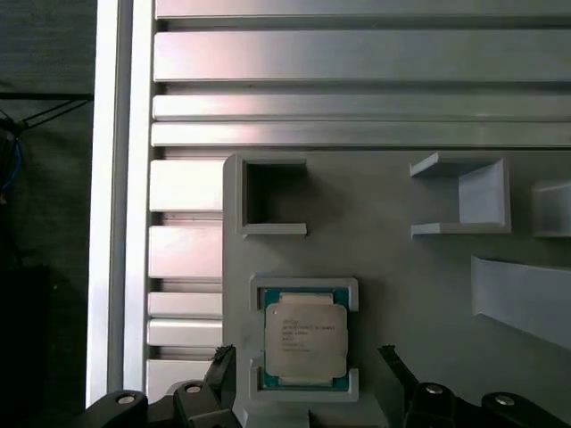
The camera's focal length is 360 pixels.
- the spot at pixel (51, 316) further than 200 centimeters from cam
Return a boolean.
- False
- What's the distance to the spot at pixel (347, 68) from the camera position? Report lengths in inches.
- 8.4 inches.
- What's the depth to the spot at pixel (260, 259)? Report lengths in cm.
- 20.3 centimeters.
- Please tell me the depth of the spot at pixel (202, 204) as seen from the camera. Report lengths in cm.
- 21.3 centimeters.
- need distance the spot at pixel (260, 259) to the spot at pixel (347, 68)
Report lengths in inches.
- 4.9 inches.
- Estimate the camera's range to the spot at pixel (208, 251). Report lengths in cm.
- 21.1 centimeters.
